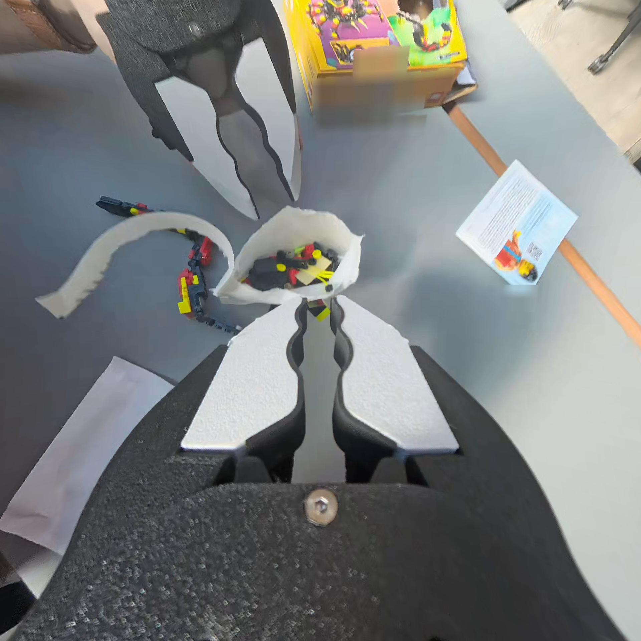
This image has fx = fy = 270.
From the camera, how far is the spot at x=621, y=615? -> Close to 10.4in.
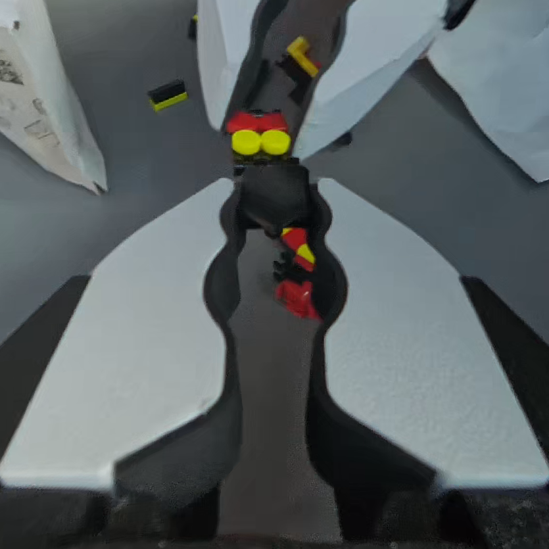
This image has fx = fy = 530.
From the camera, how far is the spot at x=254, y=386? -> Close to 7.0in.
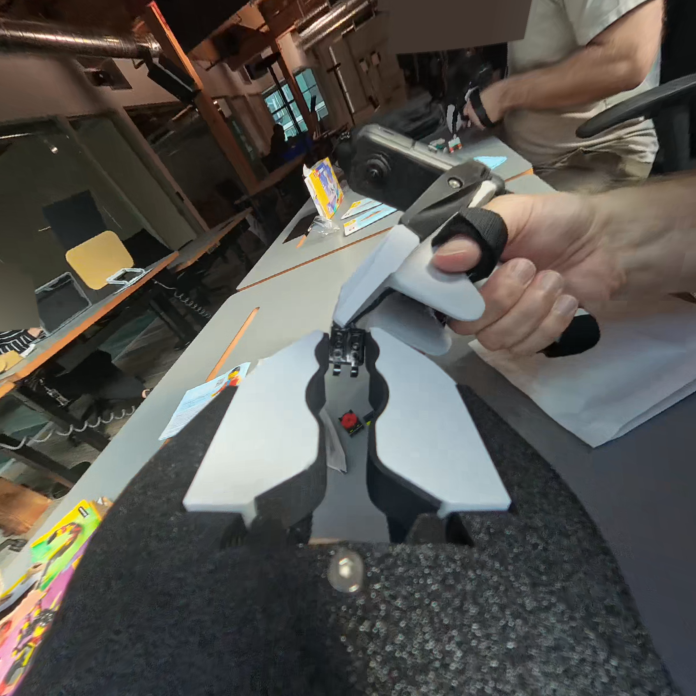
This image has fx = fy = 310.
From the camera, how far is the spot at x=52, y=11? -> Close to 156.0in.
